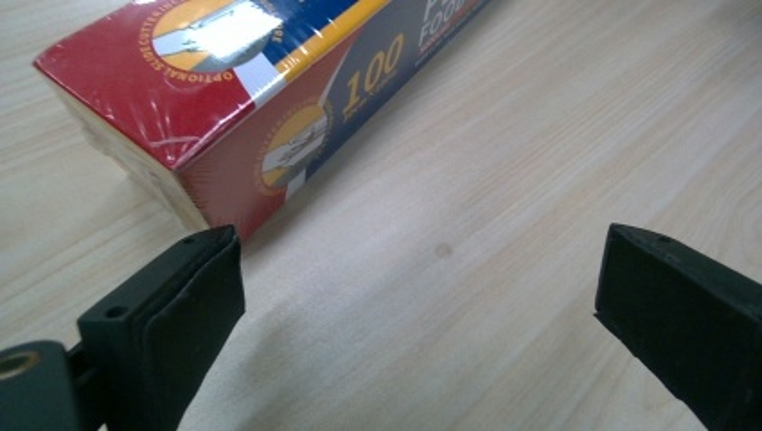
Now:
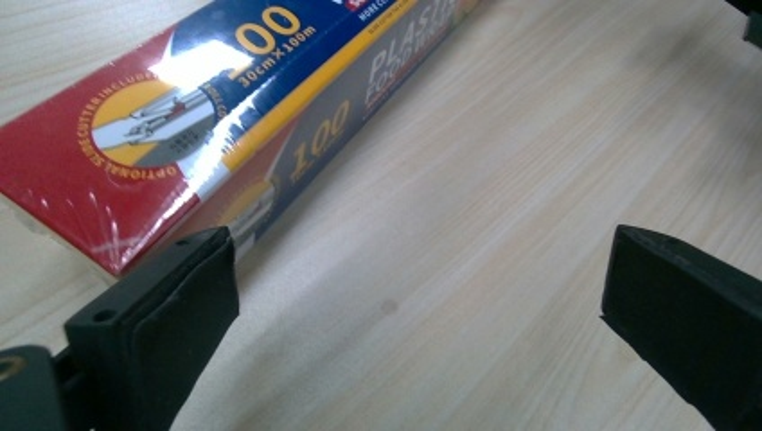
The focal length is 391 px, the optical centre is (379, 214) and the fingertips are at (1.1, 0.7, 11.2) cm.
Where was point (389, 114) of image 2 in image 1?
[441, 63]
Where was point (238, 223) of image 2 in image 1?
[290, 149]
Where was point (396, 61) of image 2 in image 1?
[451, 3]
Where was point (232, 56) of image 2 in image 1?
out of view
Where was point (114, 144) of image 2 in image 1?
[173, 51]
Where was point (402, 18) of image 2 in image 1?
out of view
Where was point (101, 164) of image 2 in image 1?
[161, 68]
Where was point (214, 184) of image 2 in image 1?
[270, 91]
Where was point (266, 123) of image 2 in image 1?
[322, 36]
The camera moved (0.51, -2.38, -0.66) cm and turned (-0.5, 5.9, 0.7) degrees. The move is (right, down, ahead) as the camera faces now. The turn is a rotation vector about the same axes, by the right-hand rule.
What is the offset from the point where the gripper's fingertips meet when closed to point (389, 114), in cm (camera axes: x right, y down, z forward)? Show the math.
Same point in image 1: (441, 63)
Lens distortion: small
Without the rotation = (441, 63) rotated by (0.5, -5.9, -0.7) degrees = (399, 60)
Shift in y = 60 − 114 = -54 px
Pixels from centre = 60 − 214 = -154 px
Depth = (focal length × move down − pixels from centre × move ahead) / shift = (391 × (-2.38) − (-154) × (-0.66)) / (-54) = (-930.58 − 101.64) / (-54) = -1032.22 / (-54) = 19.1 cm
Right of the camera = (x − centre x) × depth / focal length = (389 − 379) × 19.1 / 391 = 0.5 cm
Down from the camera = (y − centre y) × depth / focal length = (114 − 214) × 19.1 / 391 = -4.9 cm
From the fingertips = (right, down, depth) − fingertips = (0.5, -4.9, 19.1) − (1.1, 0.7, 11.2) = (-0.6, -5.6, 7.9) cm
Between the fingers? no
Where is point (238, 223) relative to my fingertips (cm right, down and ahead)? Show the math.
Same point in image 1: (290, 149)
Lens distortion: small
Without the rotation = (290, 149) rotated by (0.5, -5.9, -0.7) degrees = (245, 145)
Shift in y = 145 − 223 = -78 px
Pixels from centre = 145 − 214 = -69 px
Depth = (focal length × move down − pixels from centre × move ahead) / shift = (391 × (-2.38) − (-69) × (-0.66)) / (-78) = (-930.58 − 45.54) / (-78) = -976.12 / (-78) = 12.5 cm
Right of the camera = (x − centre x) × depth / focal length = (238 − 379) × 12.5 / 391 = -4.5 cm
Down from the camera = (y − centre y) × depth / focal length = (223 − 214) × 12.5 / 391 = 0.3 cm
From the fingertips = (right, down, depth) − fingertips = (-4.5, 0.3, 12.5) − (1.1, 0.7, 11.2) = (-5.6, -0.4, 1.3) cm
Between the fingers? no
